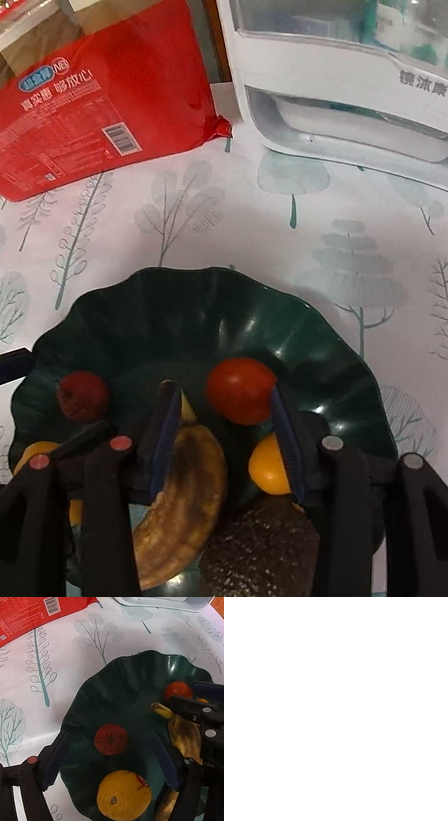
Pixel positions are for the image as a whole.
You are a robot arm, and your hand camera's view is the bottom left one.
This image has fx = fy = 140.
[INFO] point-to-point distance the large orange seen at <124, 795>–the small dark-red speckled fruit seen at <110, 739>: 0.05 metres.
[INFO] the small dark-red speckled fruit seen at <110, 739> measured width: 0.03 metres.
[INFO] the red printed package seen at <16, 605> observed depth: 0.13 metres.
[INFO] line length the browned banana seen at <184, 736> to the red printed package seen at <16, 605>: 0.27 metres.
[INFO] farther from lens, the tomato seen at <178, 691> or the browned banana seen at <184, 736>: The tomato.
